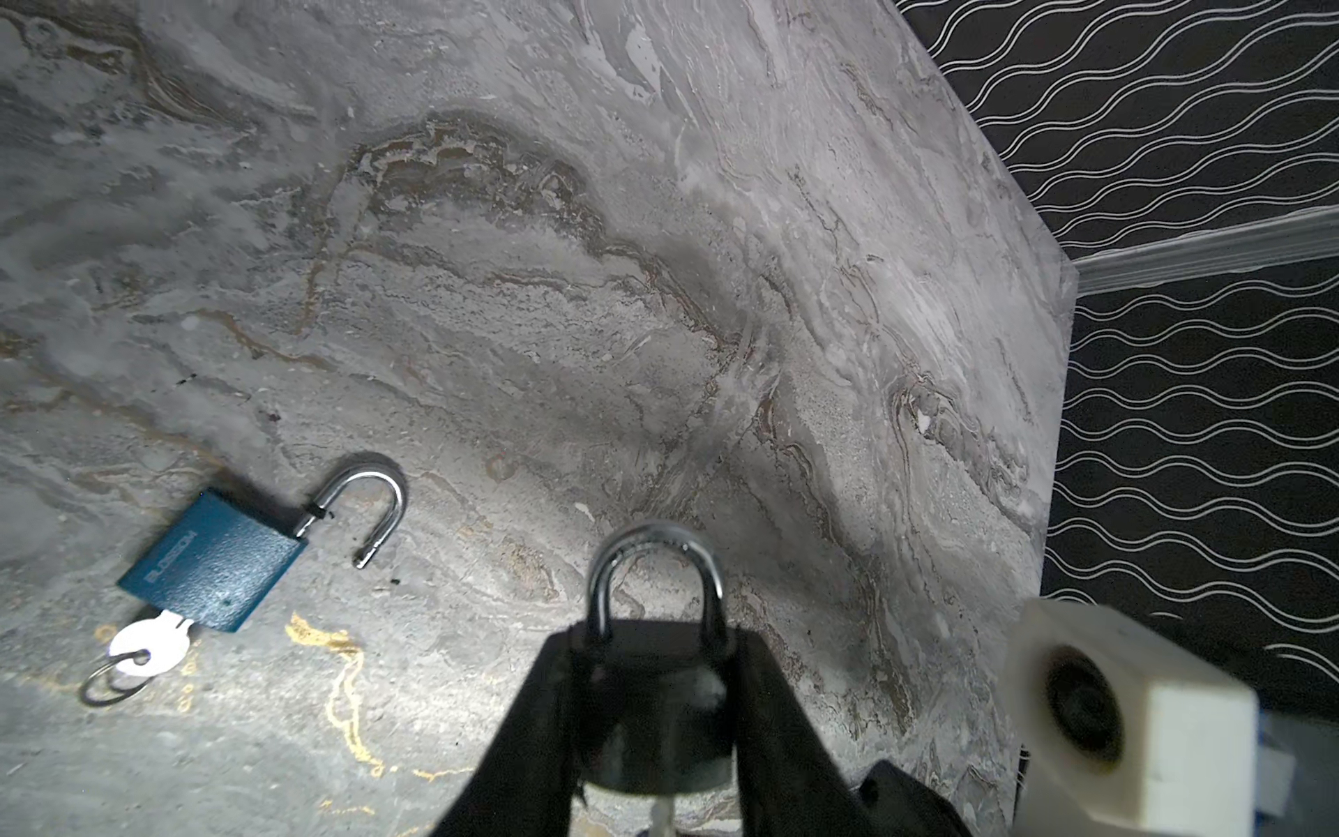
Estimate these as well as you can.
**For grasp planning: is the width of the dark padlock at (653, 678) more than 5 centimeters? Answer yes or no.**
No

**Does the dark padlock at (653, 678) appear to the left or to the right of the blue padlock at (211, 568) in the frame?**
Right

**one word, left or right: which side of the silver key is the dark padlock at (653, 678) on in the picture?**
Right

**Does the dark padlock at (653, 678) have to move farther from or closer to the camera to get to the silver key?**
Farther

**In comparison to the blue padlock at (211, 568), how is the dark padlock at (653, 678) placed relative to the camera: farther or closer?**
Closer

